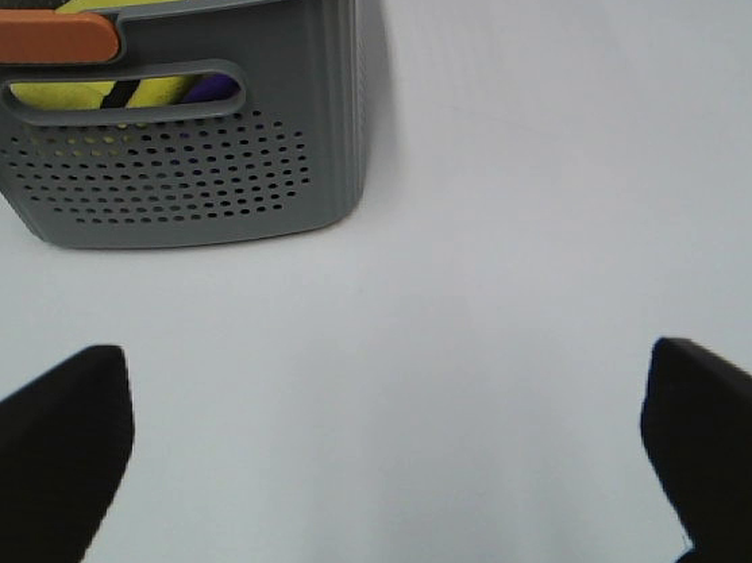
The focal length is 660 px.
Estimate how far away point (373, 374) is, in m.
0.375
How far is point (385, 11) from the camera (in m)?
0.597
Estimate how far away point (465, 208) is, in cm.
44.8
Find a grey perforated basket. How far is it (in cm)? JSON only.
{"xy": [188, 161], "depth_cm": 36.4}
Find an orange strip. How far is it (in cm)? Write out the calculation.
Location: (31, 38)
Edges: (37, 10), (37, 64)
Apparent size = 64 − 10 = 54 px
Real size ≈ 2.3 cm
Distance from the camera = focal length × real size / apparent size = 660 × 2.3 / 54 = 28.1 cm
